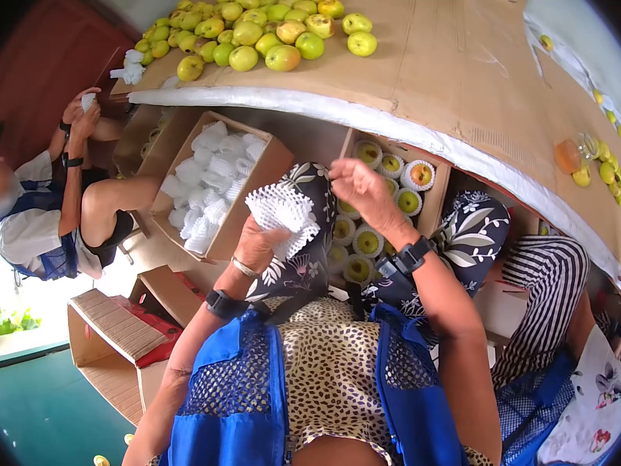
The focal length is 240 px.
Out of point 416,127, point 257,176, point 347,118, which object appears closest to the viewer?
point 416,127

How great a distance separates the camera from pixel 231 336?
0.785 ft

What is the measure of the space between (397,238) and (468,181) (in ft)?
1.917

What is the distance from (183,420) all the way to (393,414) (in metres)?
0.186

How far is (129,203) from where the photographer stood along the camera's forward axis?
0.548 m

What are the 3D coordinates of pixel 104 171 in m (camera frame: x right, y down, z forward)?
(-0.980, -0.304, 0.794)

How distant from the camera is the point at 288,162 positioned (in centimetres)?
69.0

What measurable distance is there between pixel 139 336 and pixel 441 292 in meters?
0.634

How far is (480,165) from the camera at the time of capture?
0.339 metres

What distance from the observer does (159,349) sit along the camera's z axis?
0.427 metres

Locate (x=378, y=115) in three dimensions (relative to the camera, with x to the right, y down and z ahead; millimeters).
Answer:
(121, -210, 380)

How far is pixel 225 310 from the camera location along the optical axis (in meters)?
0.324

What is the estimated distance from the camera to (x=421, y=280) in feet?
1.047

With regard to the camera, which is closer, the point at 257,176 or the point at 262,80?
the point at 262,80

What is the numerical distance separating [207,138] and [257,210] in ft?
1.524

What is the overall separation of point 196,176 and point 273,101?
358 millimetres

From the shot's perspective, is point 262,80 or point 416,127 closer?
point 416,127

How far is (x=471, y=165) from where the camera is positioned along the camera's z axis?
0.346 meters

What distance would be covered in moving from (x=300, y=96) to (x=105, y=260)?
2.770 ft

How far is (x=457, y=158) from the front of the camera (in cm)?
35.2

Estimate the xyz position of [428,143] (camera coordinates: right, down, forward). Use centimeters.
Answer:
(20.6, -15.8, 36.0)

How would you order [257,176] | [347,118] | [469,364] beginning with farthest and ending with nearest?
[257,176] → [347,118] → [469,364]

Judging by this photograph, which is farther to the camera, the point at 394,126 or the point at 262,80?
the point at 262,80
